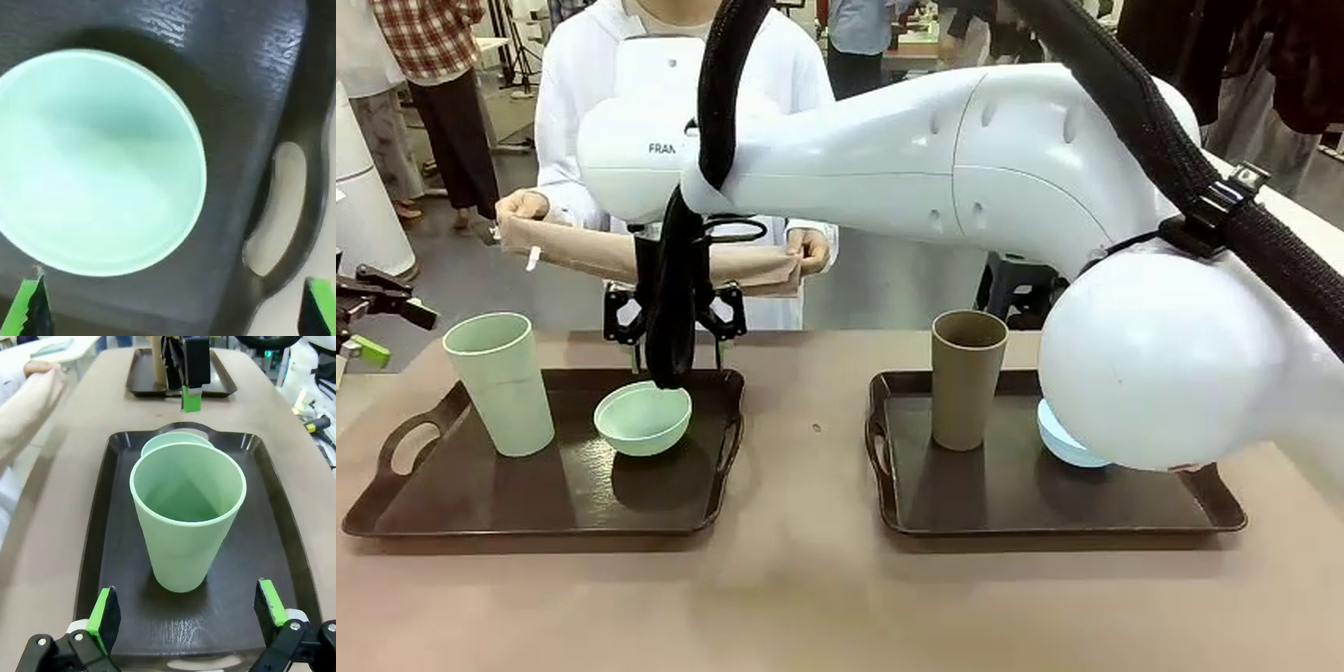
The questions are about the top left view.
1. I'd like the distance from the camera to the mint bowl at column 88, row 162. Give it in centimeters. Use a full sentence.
The mint bowl at column 88, row 162 appears at a camera distance of 25.5 centimeters.
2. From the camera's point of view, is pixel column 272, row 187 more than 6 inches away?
Yes
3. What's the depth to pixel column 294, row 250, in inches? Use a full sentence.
In camera coordinates, pixel column 294, row 250 has a depth of 9.4 inches.
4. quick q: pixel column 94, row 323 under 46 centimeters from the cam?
Yes
